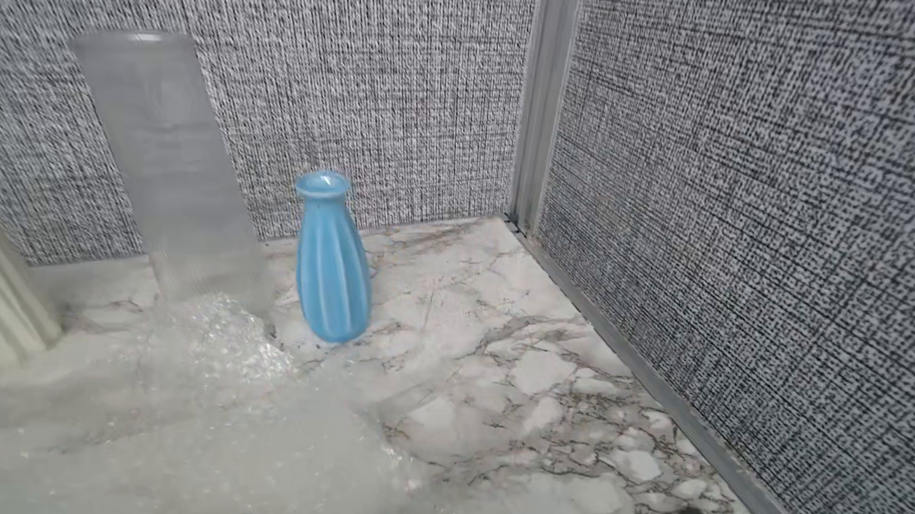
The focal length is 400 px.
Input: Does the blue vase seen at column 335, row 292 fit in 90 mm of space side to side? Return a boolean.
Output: true
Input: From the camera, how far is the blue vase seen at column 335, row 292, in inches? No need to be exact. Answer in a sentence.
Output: Along the camera's viewing axis, the blue vase seen at column 335, row 292 is 12 in out.
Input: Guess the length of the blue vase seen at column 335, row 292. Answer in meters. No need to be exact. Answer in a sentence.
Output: The object referred to as the blue vase seen at column 335, row 292 is roughly 0.13 m long.
